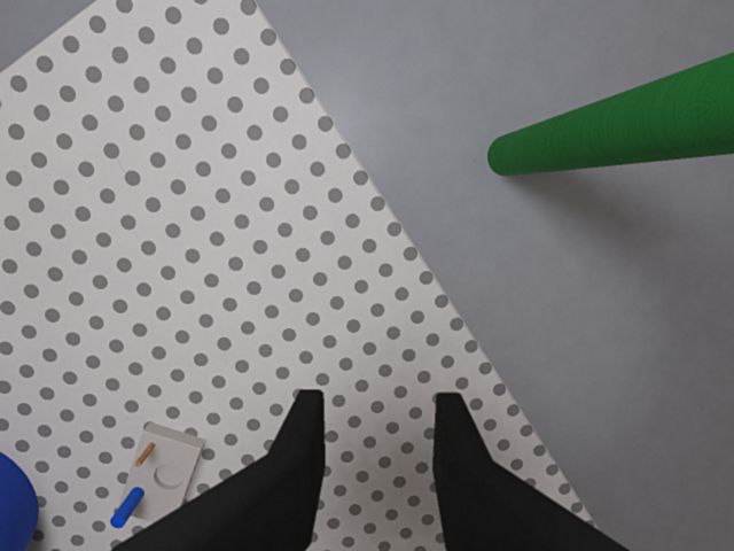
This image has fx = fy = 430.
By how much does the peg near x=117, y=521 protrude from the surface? 3.3 cm
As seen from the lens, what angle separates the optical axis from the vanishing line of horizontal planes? 79 deg
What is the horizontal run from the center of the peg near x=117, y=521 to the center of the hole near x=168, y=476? 3.1 cm
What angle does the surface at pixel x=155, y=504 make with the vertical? 90 deg
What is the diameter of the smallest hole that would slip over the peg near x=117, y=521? 1.2 cm
